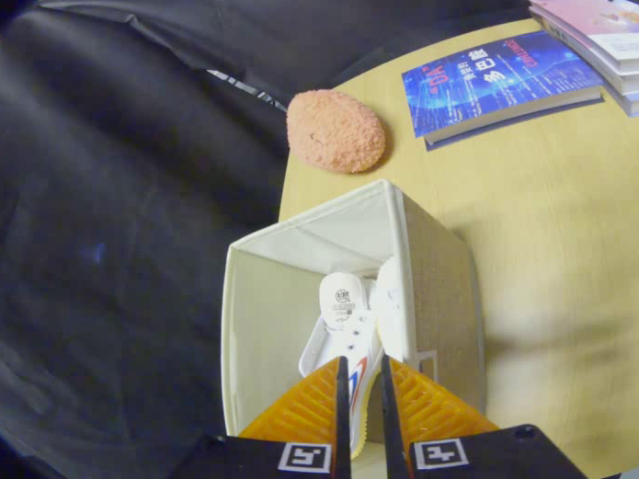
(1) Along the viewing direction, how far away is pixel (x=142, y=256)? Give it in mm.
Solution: Approximately 524mm.
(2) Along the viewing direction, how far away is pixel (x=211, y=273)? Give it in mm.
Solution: Approximately 611mm.
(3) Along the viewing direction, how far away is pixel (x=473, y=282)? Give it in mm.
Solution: Approximately 266mm.
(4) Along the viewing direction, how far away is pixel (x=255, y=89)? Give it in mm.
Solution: Approximately 652mm.
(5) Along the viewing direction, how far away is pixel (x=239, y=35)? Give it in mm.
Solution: Approximately 498mm.
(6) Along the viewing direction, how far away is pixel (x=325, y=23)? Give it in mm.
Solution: Approximately 470mm.
